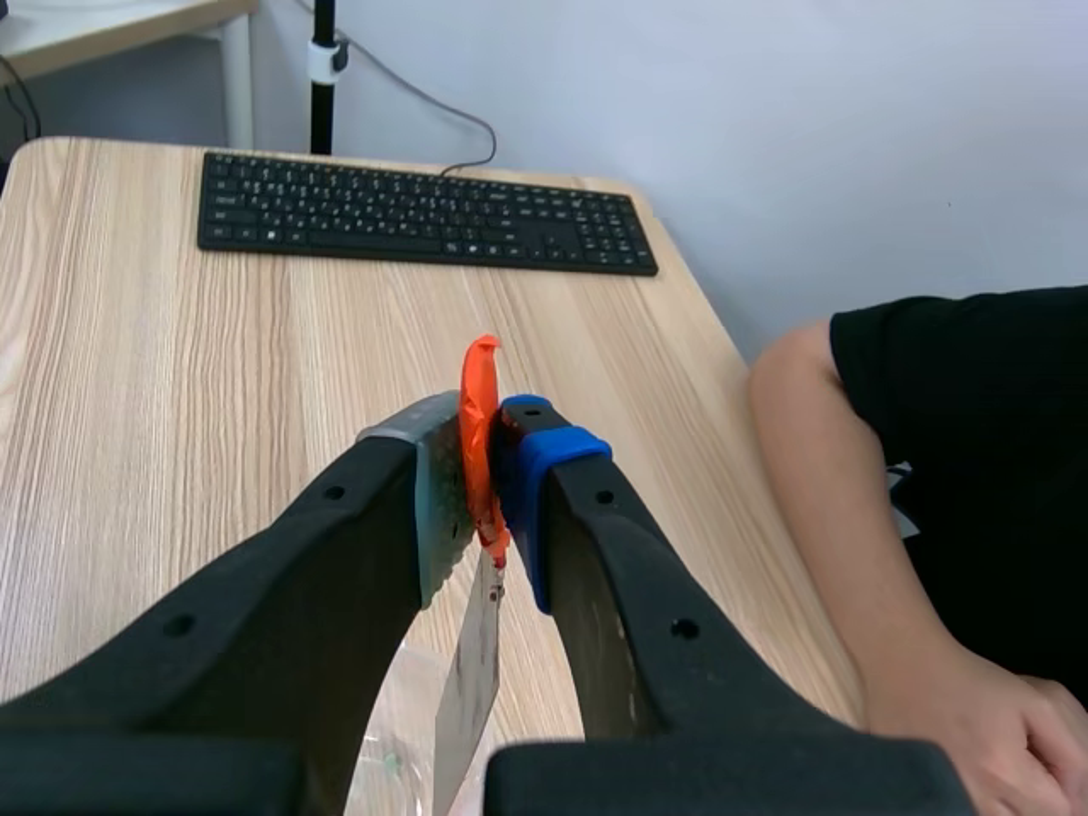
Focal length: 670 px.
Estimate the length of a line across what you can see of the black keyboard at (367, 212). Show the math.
True size ≈ 40.9 cm
Edges: (202, 200), (642, 232)
Size in the image = √((642 − 202)² + (232 − 200)²) = 441 px
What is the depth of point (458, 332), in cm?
54.7
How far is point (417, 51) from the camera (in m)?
0.777
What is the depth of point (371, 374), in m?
0.495
